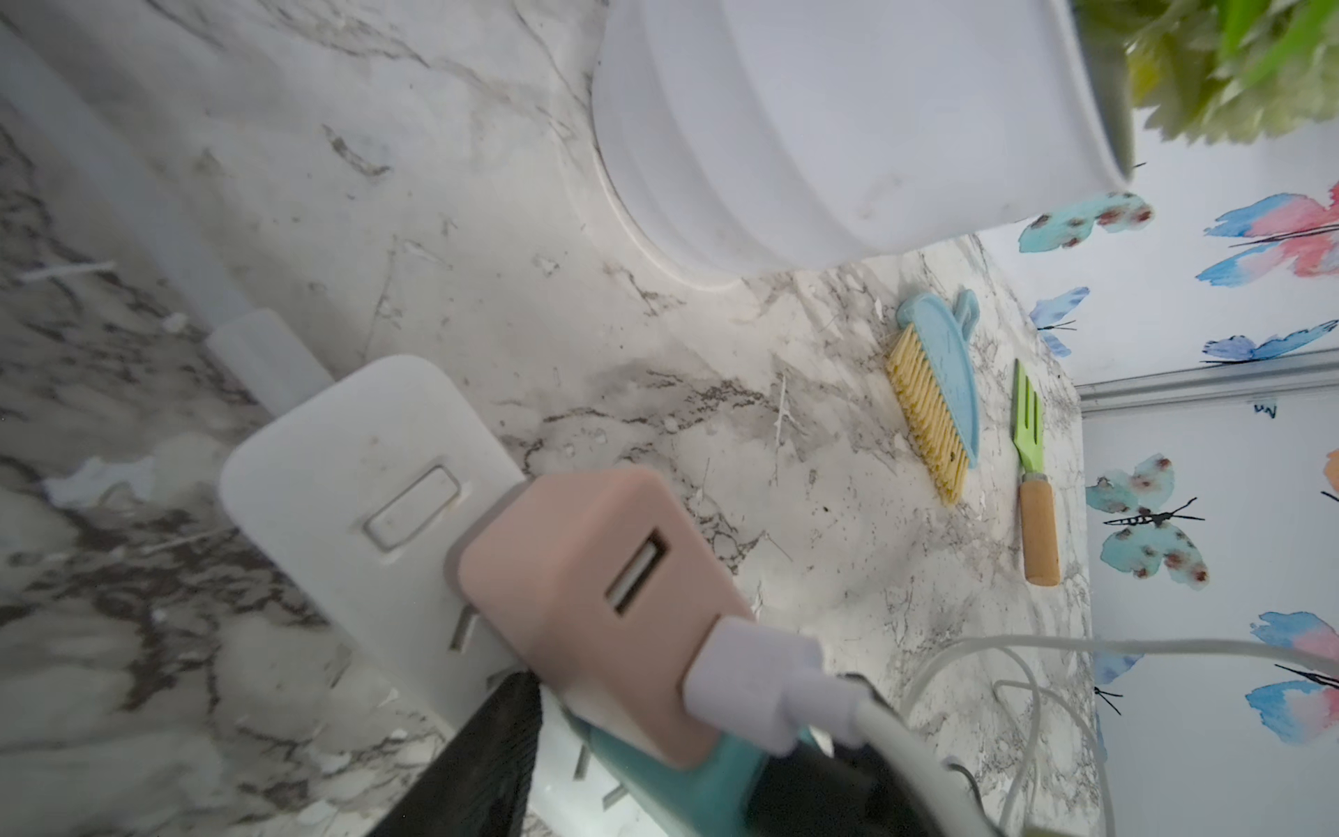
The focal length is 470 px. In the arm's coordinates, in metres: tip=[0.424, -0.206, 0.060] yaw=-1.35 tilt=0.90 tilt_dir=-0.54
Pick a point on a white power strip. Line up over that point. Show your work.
White power strip: pixel (360, 486)
Spot straight below the gripper: (676, 691)
Gap right in the picture ≈ -0.054 m
Gap up in the picture ≈ 0.039 m
Picture right, in the arm's axes = (cos(yaw), sin(yaw)) = (cos(-1.35), sin(-1.35)) = (0.219, -0.976)
Picture up, in the arm's axes = (-sin(yaw), cos(yaw)) = (0.976, 0.219)
Move = gap right · picture right + gap up · picture up = -0.054 · (0.219, -0.976) + 0.039 · (0.976, 0.219) = (0.026, 0.061) m
Goal = tip + move = (0.424, -0.206) + (0.026, 0.061) = (0.450, -0.145) m
Distance to move = √(0.026² + 0.061²) = 0.066 m
Lined up before the move (within 0.02 m)? 0.066 ≥ 0.02, so no
